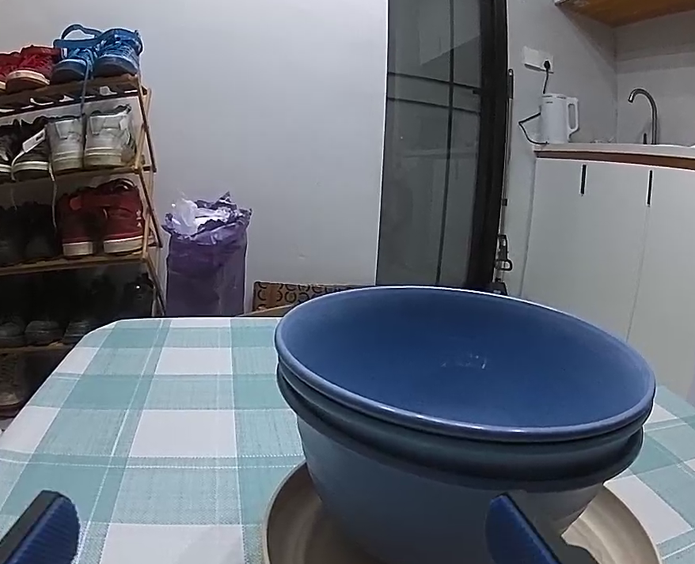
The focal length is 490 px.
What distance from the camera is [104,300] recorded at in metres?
1.171

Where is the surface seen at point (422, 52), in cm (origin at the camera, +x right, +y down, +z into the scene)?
(36.0, -104.2, 201.6)

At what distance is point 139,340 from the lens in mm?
527

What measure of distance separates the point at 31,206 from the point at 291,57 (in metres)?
0.826

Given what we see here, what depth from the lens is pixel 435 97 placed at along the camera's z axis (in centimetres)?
207.5

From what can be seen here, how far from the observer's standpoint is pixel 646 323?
4.848ft

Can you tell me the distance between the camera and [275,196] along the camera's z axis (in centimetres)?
136.5

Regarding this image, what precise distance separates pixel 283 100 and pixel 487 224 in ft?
4.114

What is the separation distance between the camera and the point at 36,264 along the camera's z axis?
0.995m

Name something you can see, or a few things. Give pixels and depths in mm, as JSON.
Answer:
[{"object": "checked tabletop", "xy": [144, 429], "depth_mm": 334}]

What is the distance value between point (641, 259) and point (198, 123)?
1.515 meters

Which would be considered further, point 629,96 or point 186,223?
point 629,96

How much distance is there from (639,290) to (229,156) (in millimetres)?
1435

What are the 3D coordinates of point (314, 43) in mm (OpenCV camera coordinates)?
(-74, -696, 1294)

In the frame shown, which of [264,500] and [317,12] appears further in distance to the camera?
[317,12]

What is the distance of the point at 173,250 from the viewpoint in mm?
1043

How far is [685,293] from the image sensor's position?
4.251ft

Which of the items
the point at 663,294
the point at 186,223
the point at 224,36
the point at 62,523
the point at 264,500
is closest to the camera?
the point at 62,523
